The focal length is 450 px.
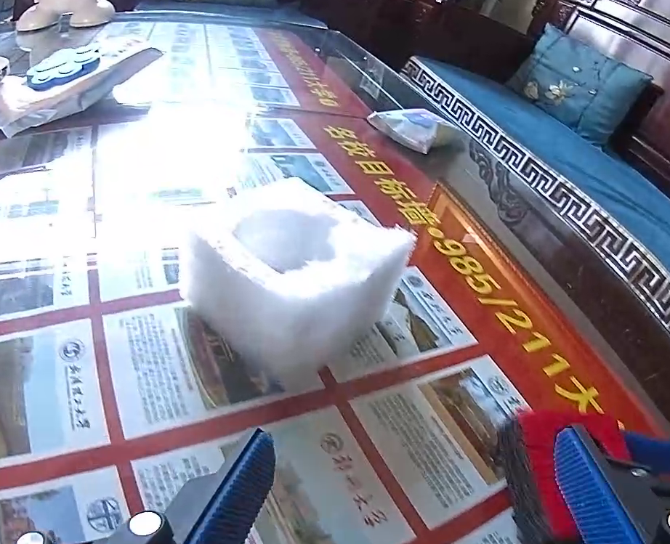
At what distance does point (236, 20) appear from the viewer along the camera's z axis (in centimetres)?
87.6

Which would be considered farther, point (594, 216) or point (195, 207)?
point (594, 216)

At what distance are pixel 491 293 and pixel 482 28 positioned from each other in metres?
1.458

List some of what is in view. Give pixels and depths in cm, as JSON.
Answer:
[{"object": "red block", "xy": [533, 486], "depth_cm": 15.7}, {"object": "flat plastic wrapper", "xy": [413, 126], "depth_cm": 47.2}, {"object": "white foam block", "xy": [289, 283], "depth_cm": 18.0}]

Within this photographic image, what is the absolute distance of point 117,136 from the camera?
35.2cm

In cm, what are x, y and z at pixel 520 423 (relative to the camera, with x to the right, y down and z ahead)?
(8.3, 6.9, 18.2)

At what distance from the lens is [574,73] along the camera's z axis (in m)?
1.258

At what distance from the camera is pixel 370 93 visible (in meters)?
0.614

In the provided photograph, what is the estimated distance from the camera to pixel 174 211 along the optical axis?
28.7 centimetres

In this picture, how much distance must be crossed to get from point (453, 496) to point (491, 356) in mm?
100

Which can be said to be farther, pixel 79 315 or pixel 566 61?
pixel 566 61

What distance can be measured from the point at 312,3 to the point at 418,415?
1950 millimetres

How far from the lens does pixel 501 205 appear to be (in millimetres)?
427

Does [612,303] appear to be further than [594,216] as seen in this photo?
No

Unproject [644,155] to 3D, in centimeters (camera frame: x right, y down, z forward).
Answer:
(97.6, -41.3, 116.3)

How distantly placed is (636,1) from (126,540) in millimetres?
1836

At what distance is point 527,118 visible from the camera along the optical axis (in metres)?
1.177

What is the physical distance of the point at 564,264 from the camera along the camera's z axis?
1.210ft
